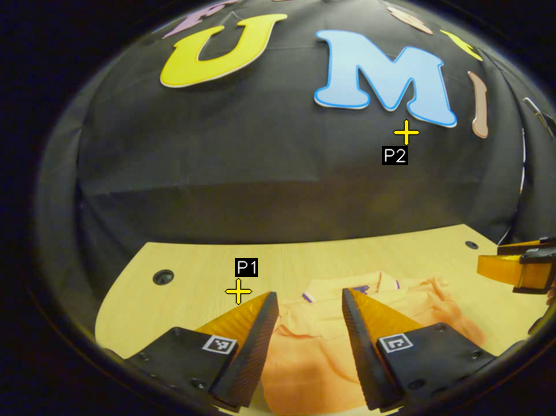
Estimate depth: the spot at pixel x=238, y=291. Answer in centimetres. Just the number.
34.0
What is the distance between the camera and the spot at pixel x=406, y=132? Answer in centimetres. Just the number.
35.1
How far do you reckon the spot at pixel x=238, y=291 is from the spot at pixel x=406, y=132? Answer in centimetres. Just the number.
58.2
